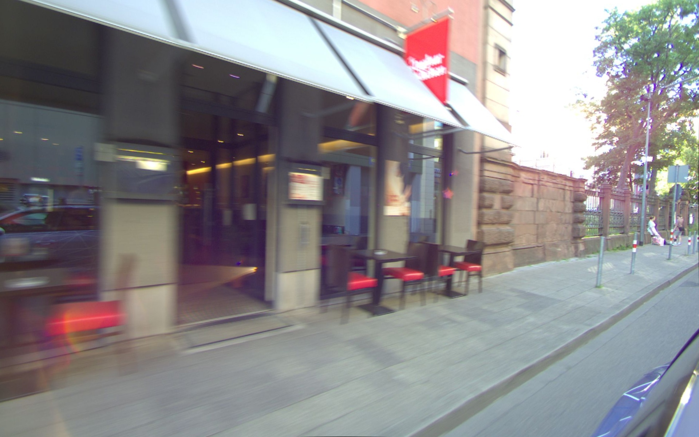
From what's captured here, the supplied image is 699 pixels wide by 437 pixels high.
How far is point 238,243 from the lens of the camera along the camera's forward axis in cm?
577

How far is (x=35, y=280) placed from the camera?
2614 millimetres

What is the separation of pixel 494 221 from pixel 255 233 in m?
5.29

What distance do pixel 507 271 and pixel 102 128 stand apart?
7898 millimetres

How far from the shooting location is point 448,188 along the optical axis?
6808mm

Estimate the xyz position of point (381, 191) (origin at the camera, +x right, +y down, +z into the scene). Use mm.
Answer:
(578, -354, 5672)

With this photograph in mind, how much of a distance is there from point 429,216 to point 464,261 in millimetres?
1574

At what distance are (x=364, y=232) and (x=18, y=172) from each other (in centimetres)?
468

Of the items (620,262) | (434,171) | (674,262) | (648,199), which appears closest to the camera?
(434,171)

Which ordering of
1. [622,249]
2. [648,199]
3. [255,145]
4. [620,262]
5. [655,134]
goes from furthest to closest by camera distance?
[655,134]
[648,199]
[622,249]
[620,262]
[255,145]

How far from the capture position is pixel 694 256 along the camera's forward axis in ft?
44.2

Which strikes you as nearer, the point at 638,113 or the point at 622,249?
the point at 622,249

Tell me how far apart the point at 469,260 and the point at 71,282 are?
5665mm

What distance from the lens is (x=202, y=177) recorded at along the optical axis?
18.2 metres

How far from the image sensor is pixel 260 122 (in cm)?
434

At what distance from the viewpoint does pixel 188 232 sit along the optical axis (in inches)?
292

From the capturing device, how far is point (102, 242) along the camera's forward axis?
3304 mm

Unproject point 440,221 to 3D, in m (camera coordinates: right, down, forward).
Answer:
(1.85, 0.14, 6.98)

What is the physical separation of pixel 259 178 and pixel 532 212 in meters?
7.36

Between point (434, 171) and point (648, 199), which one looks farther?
point (648, 199)

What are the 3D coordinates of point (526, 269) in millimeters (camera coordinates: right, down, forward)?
(4231, 1239, 8417)

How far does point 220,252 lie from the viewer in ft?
19.6

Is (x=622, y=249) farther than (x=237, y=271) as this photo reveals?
Yes
